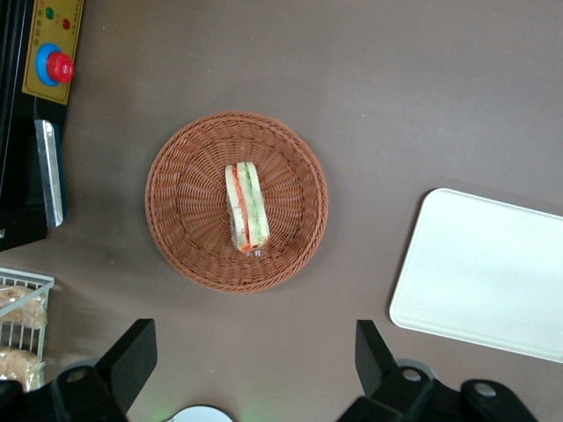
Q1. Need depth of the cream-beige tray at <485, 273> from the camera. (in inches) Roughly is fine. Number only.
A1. 24

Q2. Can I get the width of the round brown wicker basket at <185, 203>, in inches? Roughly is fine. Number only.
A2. 11

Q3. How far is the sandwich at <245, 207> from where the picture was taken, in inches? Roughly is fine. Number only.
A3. 20

